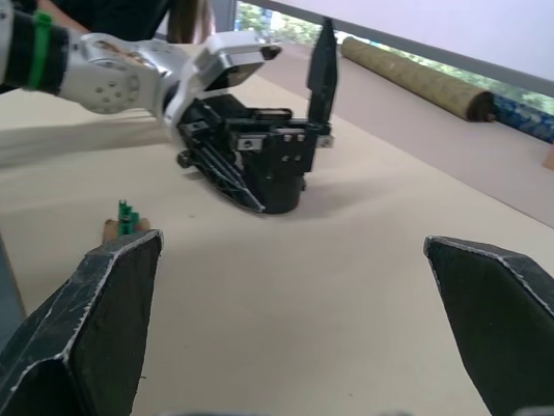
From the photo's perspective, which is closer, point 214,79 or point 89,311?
point 89,311

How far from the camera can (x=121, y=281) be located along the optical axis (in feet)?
0.250

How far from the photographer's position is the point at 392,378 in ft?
0.610

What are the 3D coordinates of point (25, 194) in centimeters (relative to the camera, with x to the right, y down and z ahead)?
(-17.9, -1.0, 28.4)

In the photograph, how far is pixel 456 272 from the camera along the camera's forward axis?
0.297 ft

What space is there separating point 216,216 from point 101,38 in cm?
18.3

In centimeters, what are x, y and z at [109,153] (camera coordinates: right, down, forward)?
(-14.7, -4.8, 35.3)

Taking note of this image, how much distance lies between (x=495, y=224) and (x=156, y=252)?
29.6cm

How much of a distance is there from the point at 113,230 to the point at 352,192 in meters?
0.185

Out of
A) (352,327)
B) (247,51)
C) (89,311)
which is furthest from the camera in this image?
(247,51)

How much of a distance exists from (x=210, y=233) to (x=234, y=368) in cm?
10.4

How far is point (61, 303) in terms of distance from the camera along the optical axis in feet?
0.211

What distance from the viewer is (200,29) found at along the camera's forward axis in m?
1.198

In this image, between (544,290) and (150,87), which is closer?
(544,290)

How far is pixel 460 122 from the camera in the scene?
0.533 meters

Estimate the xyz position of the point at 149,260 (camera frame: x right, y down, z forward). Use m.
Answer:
(-0.030, 0.012, 0.094)

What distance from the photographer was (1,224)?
9.97 inches

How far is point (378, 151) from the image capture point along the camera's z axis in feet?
1.354

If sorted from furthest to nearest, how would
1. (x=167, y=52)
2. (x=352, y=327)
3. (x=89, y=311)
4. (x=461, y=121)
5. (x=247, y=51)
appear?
(x=461, y=121) > (x=167, y=52) > (x=247, y=51) > (x=352, y=327) > (x=89, y=311)

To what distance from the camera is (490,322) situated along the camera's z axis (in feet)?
0.255

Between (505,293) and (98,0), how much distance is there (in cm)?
119.6

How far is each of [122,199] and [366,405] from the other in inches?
8.33

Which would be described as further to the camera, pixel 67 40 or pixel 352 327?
pixel 67 40
